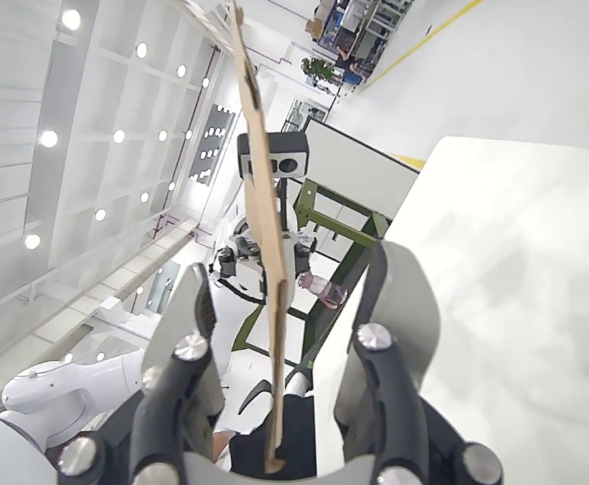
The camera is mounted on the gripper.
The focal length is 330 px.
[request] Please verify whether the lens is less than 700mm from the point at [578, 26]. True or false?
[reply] false
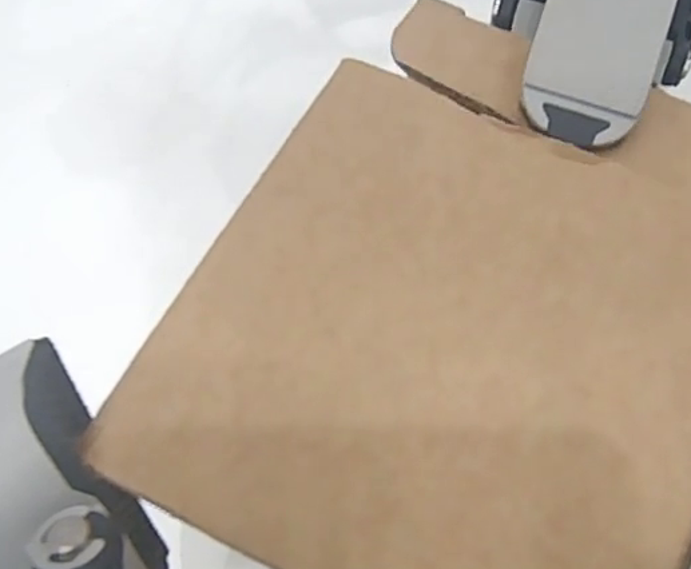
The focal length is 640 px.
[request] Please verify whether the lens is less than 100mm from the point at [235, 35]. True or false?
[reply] false
